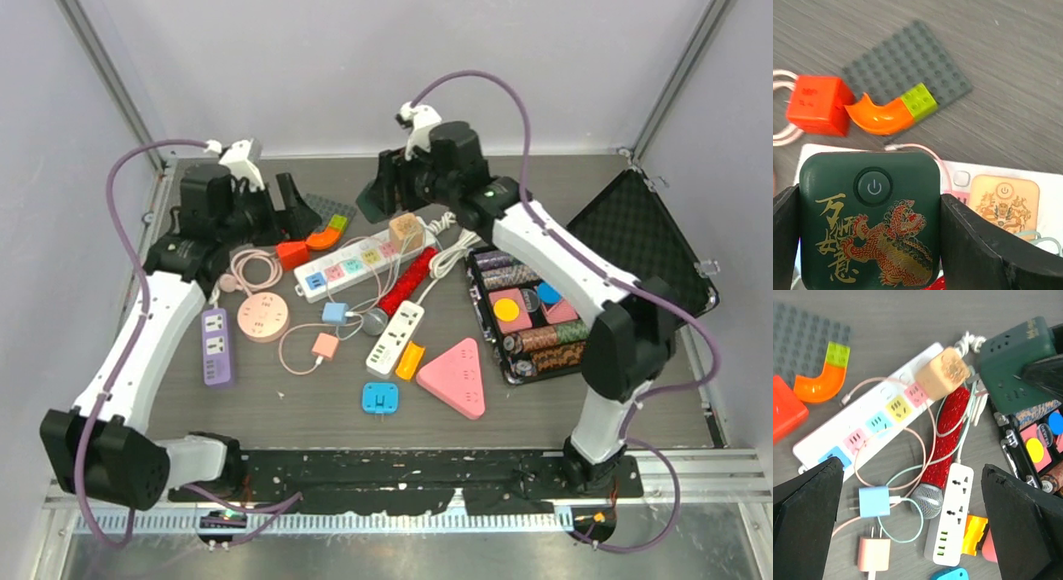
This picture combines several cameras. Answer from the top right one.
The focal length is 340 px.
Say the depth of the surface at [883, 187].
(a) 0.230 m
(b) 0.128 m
(b) 0.128 m
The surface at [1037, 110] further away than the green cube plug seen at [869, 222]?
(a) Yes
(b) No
(a) Yes
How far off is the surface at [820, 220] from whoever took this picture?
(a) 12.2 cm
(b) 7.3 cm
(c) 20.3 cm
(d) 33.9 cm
(a) 12.2 cm
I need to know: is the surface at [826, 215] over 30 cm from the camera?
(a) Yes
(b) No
(b) No
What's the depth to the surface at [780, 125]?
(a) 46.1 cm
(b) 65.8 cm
(a) 46.1 cm
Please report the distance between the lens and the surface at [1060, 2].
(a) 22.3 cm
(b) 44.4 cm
(b) 44.4 cm
